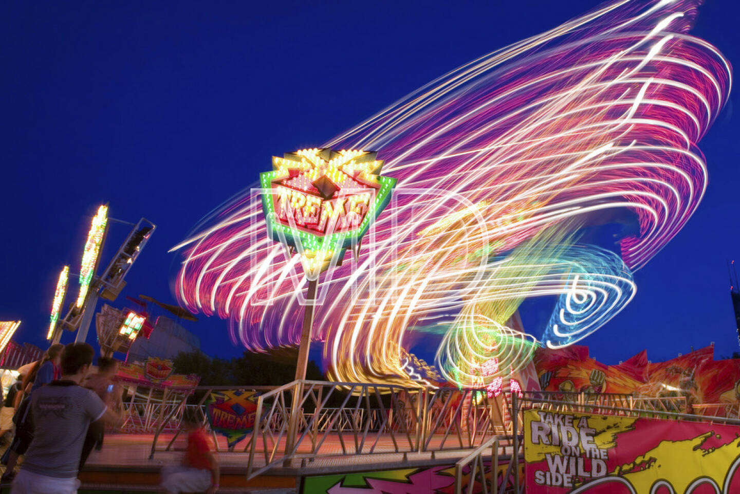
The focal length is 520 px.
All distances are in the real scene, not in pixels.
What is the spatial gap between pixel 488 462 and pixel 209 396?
5.49m

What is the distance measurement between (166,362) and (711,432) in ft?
98.9

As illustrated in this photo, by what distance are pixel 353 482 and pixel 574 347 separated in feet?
118

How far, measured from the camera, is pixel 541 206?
20.8m

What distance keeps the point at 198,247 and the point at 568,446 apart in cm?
1608

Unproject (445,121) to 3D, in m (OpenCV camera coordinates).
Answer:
(2.77, -4.63, 18.98)

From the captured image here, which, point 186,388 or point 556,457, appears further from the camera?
point 186,388

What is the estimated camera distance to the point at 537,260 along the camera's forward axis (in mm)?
24656

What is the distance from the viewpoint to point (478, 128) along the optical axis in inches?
749

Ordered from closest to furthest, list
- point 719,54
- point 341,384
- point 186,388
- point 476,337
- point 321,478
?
point 321,478, point 341,384, point 186,388, point 719,54, point 476,337

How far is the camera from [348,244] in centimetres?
1023

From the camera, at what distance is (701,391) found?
25531mm

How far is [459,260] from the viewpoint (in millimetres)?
22422

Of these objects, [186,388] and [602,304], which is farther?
[602,304]

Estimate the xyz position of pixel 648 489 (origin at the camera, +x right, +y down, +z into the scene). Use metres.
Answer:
(3.08, 2.68, 5.71)

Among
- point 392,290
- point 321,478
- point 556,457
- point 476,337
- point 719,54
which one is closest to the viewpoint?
point 556,457

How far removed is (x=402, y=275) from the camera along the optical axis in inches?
862

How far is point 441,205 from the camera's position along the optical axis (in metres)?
19.8

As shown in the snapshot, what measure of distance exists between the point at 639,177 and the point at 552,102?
16.5 feet

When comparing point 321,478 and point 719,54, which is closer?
point 321,478

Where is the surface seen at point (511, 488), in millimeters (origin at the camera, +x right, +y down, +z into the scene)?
(2864, 4876, 10445)

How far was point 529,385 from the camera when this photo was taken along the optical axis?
3180cm

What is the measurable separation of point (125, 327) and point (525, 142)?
23.4 m
